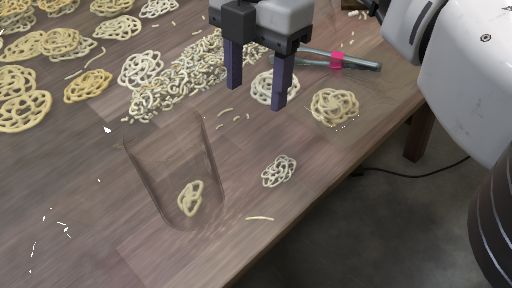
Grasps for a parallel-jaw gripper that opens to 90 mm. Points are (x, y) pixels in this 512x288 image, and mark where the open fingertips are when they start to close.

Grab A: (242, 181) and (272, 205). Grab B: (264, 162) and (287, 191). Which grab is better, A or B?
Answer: B

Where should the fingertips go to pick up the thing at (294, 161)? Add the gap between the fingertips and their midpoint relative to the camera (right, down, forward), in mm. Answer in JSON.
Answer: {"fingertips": [[267, 162], [294, 186]], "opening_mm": 64, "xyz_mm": [38, 46, 641]}

